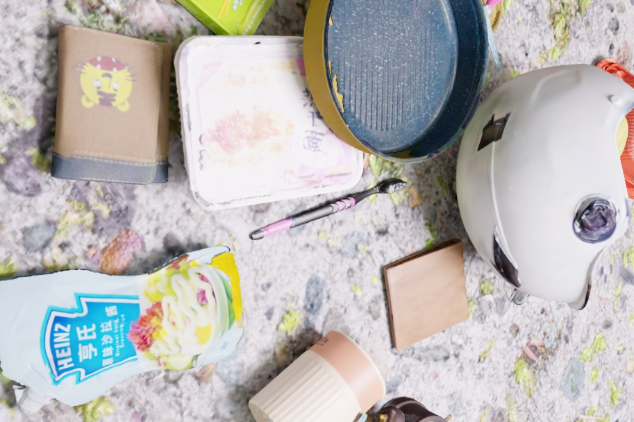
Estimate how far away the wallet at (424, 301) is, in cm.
72.6
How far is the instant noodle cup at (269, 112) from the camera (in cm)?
55.4
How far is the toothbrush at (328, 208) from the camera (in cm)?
63.6
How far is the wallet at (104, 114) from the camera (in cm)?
49.3
